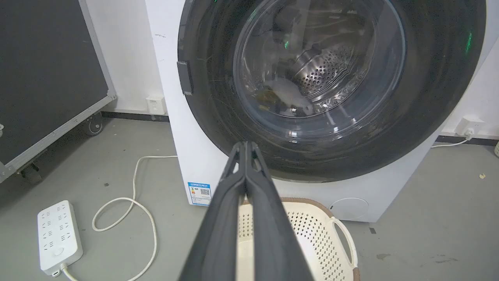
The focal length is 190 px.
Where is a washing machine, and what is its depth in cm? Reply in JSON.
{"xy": [328, 79], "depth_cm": 39.9}
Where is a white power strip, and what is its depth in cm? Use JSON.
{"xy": [59, 244], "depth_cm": 51.5}
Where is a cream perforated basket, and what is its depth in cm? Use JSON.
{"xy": [312, 221], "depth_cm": 52.7}
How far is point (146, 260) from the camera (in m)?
0.520
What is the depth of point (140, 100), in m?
1.084
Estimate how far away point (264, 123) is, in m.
0.443
